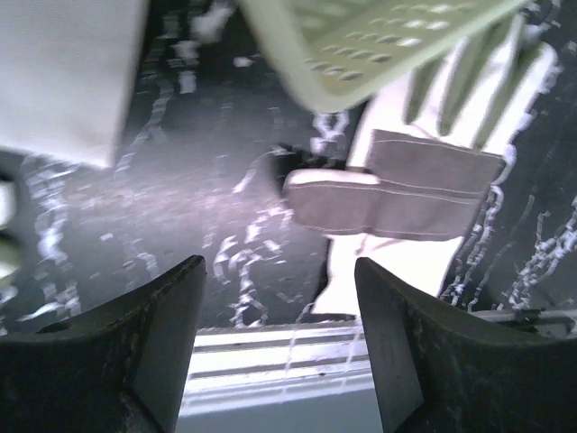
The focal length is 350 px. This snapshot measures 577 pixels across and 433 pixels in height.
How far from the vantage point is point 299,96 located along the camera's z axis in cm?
13.4

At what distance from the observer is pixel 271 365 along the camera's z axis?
32.0 centimetres

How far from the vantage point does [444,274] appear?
337mm

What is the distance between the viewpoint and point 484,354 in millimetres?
54

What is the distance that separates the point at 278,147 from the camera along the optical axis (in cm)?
22.9

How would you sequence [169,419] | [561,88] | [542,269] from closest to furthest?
1. [169,419]
2. [561,88]
3. [542,269]

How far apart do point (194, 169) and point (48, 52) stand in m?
0.091

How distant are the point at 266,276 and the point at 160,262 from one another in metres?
0.080

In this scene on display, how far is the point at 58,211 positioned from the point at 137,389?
162 millimetres

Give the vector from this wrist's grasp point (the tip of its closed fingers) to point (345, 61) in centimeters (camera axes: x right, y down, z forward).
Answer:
(3.0, -9.1, 1.1)

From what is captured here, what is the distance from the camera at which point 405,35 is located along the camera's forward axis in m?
0.156

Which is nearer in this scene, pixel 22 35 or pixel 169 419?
pixel 169 419

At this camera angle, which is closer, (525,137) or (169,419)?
(169,419)

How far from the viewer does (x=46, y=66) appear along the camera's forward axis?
167 millimetres

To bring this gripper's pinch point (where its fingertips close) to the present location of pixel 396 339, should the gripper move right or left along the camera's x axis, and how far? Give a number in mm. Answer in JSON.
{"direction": "right", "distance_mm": 32}

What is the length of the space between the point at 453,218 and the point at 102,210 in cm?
26.1

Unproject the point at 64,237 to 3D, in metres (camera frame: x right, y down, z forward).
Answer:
(-0.131, 0.011, 0.211)

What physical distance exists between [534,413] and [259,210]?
0.675 ft

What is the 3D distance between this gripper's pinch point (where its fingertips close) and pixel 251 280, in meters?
0.126

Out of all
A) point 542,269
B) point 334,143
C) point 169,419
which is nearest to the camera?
point 169,419

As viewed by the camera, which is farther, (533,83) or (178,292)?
(533,83)

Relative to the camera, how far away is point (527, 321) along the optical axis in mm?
426

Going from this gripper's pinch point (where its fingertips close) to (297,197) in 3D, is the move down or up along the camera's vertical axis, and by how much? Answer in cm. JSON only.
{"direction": "up", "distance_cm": 3.3}

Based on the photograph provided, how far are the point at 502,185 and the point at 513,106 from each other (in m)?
0.076

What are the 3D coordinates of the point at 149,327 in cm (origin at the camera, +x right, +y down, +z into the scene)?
(-3.3, 2.7, 8.8)

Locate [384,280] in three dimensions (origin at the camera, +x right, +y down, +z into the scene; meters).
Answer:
(0.032, 0.019, 0.111)

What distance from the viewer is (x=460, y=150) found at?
26.3 cm
